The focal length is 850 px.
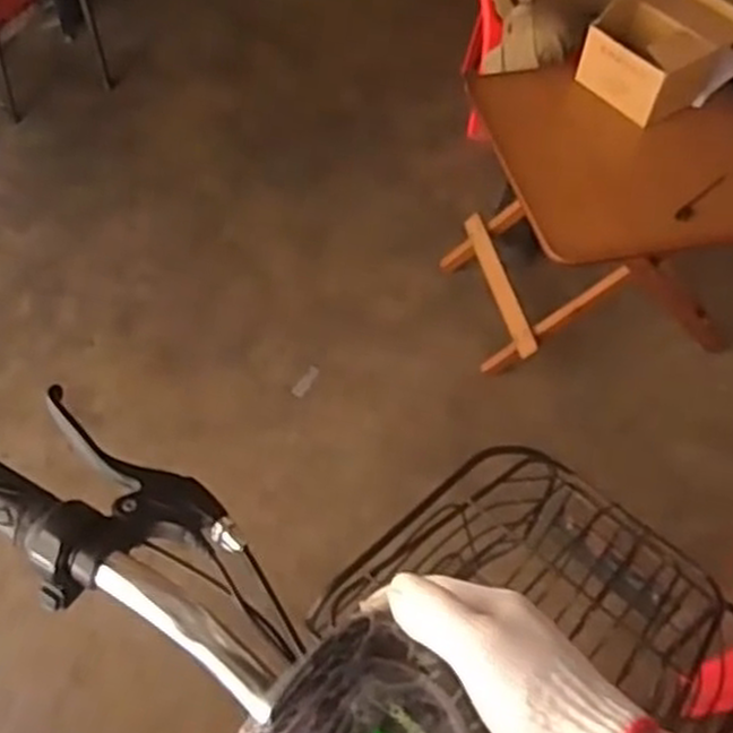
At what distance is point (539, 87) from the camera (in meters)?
1.609

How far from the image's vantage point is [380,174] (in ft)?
7.228

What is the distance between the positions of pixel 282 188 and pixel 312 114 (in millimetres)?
359

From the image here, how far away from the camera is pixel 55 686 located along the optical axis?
4.464ft

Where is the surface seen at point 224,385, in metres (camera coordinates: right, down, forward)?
(-0.297, 0.030, 1.719)

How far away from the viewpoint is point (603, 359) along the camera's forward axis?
1.812 m

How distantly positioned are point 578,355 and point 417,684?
144.1 centimetres

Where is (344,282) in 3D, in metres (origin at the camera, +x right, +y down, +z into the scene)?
(-0.060, -0.201, 1.936)

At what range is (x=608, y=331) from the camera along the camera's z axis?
1832 mm

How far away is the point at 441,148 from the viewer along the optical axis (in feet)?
7.489

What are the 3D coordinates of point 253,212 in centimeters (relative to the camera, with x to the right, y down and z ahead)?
(-28.5, -38.7, 204.5)

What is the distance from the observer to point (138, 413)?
1638 mm

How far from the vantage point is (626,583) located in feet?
2.974

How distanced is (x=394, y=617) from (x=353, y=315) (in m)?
1.455

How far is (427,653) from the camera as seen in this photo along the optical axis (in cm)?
42.2

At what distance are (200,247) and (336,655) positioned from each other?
1605 millimetres
